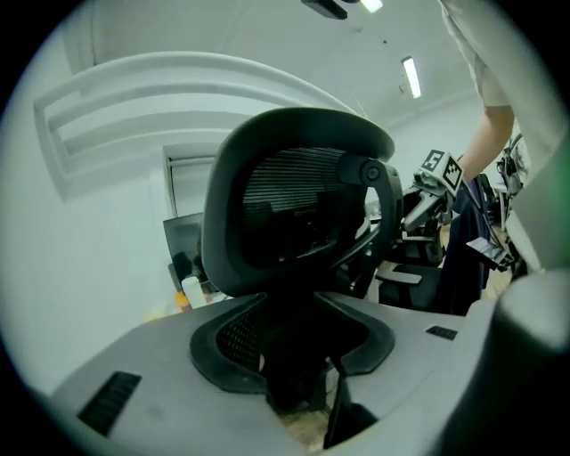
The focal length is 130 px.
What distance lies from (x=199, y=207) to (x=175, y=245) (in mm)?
523

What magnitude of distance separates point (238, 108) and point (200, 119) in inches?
13.40

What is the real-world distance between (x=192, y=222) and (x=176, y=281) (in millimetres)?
356

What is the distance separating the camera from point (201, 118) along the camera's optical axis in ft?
2.514

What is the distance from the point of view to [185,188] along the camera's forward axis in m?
0.905

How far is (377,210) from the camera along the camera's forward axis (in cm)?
201.9

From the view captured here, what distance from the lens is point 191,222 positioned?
58.8 centimetres

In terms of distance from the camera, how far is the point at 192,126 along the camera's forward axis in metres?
0.776

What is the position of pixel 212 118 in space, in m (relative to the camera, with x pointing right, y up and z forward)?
(-0.593, 0.877, 0.814)

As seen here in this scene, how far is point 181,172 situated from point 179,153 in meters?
0.154

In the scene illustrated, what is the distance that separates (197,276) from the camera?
57.2 centimetres

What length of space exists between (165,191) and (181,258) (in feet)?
1.572

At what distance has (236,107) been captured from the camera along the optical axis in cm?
88.6

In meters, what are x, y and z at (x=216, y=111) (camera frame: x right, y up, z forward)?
(-0.544, 0.911, 0.779)

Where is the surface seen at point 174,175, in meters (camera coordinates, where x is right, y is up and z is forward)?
(-0.907, 0.423, 0.854)

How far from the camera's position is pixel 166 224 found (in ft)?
1.695

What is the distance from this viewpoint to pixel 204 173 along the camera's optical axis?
1.006 metres
